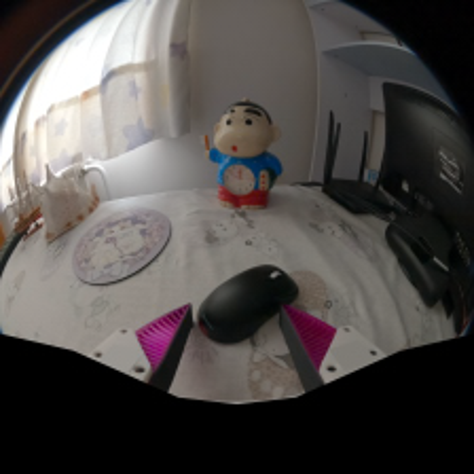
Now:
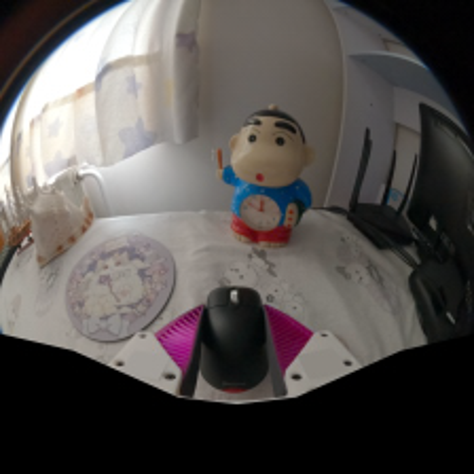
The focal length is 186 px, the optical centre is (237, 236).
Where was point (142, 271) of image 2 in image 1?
[143, 231]
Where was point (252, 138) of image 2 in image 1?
[229, 122]
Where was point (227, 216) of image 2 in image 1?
[215, 192]
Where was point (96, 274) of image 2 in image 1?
[103, 237]
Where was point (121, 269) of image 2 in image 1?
[125, 231]
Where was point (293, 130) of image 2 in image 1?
[259, 114]
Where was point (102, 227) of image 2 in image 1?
[108, 207]
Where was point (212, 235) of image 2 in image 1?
[202, 204]
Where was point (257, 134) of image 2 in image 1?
[232, 118]
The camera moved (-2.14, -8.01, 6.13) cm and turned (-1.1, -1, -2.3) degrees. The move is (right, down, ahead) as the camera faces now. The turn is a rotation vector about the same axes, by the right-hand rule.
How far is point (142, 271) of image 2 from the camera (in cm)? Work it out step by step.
In image 1: (143, 231)
Lens distortion: too large to triangulate
Depth ≈ 26.4 cm
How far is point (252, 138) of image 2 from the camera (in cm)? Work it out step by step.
In image 1: (229, 122)
Lens distortion: too large to triangulate
Depth ≈ 21.7 cm
